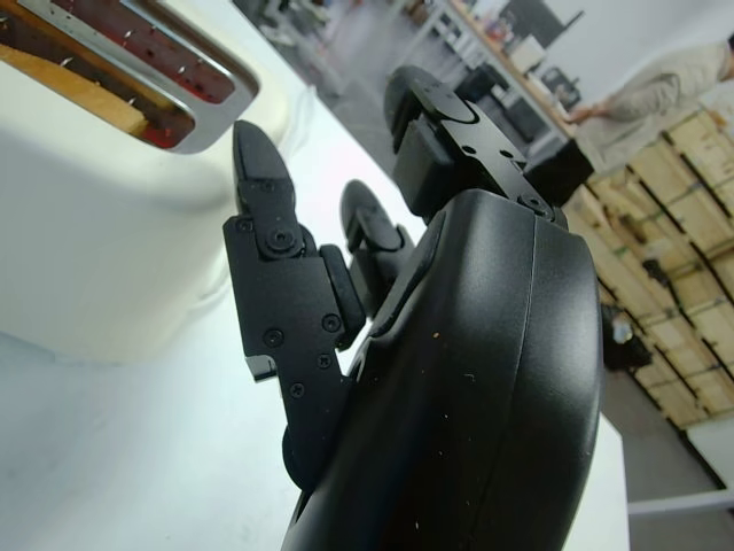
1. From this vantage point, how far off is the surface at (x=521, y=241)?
69 mm
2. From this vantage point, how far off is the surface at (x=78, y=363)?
208 mm
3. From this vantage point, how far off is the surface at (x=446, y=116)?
102 mm
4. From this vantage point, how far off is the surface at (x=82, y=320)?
171 mm
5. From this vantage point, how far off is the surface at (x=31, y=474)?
172 mm
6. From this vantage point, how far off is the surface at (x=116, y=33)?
154 mm
